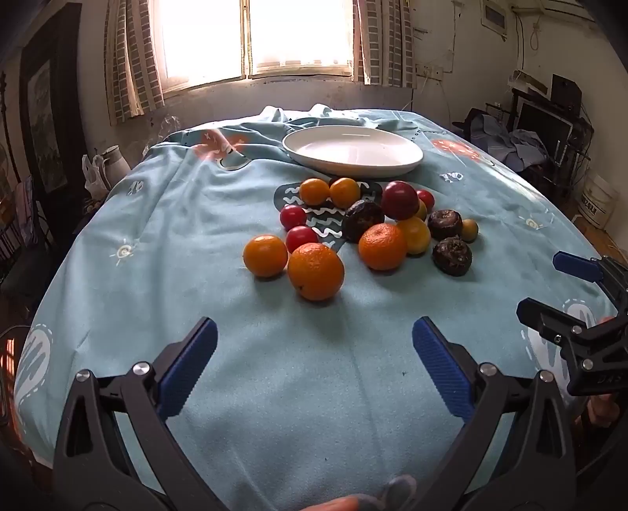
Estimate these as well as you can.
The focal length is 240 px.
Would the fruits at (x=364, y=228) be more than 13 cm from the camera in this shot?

Yes.

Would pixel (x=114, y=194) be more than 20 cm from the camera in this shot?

Yes.

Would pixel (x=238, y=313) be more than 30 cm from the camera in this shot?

No.

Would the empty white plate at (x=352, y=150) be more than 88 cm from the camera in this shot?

No.

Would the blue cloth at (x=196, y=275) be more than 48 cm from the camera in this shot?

No.

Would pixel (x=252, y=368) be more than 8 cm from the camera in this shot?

Yes.

